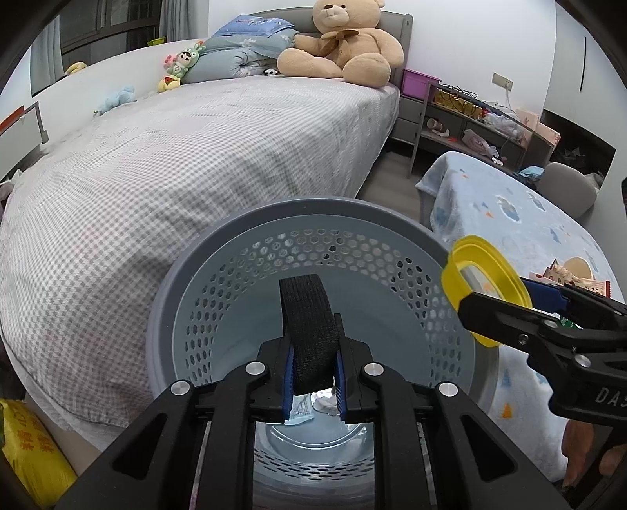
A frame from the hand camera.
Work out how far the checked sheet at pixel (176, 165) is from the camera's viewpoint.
About 19.9 centimetres.

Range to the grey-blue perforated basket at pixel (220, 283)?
About 22.6 centimetres.

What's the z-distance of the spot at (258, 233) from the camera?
About 23.7 centimetres.

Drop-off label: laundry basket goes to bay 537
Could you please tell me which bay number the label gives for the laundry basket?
Bay 537

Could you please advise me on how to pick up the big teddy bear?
Hold it around its soft body with both arms and lift it gently, rather than pulling it by an ear or a limb.

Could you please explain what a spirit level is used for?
A spirit level is used to check whether a surface is perfectly horizontal or vertical.

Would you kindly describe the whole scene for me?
This is a bedroom with a large bed, a big teddy bear and other soft toys on it, and a table with a pale patterned cloth to the right. A grey perforated basket sits in the foreground, and a black gripper reaches over it with a yellow ring-shaped object near its right side. Shelves holding assorted items stand against the far wall.

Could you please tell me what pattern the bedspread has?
A small grey and white check

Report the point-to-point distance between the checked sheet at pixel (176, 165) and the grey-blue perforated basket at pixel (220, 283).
About 13.0 centimetres.

